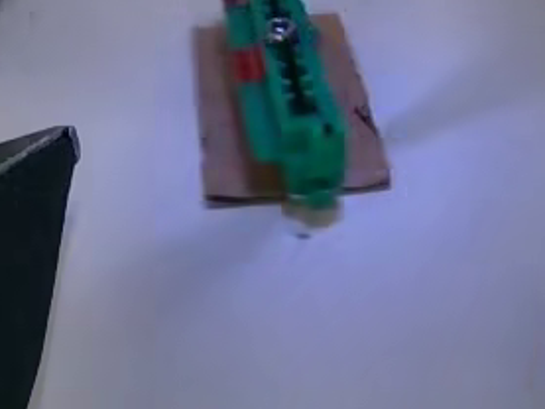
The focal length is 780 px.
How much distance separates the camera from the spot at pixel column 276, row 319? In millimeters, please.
The depth is 108 mm.
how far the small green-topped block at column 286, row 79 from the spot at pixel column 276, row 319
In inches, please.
It's about 1.4 in.
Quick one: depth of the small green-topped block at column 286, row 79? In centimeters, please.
11.7 cm, roughly.
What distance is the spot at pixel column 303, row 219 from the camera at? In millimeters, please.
Around 118 mm.
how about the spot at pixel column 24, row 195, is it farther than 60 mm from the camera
yes
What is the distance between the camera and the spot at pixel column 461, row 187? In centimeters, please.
I'd say 12.1 cm.
